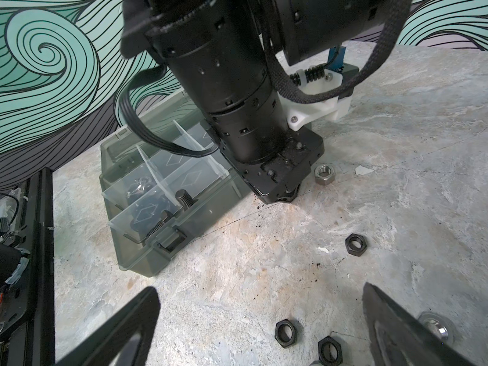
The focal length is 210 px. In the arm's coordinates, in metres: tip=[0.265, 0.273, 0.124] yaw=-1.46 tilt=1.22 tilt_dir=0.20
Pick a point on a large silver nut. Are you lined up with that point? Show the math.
Large silver nut: pixel (324, 172)
Spot straight below the gripper: (288, 334)
Gap right in the picture ≈ 0.066 m
Gap up in the picture ≈ 0.164 m
Picture right, in the arm's axes = (cos(yaw), sin(yaw)) = (cos(-1.46), sin(-1.46)) = (0.111, -0.994)
Picture up, in the arm's axes = (-sin(yaw), cos(yaw)) = (0.994, 0.111)
Move = gap right × picture right + gap up × picture up = 0.066 × (0.111, -0.994) + 0.164 × (0.994, 0.111) = (0.170, -0.047) m
Goal = tip + move = (0.265, 0.273) + (0.170, -0.047) = (0.435, 0.226) m
Distance to move = √(0.170² + (-0.047)²) = 0.176 m
Lined up (within 0.02 m)? 0.176 ≥ 0.02, so no
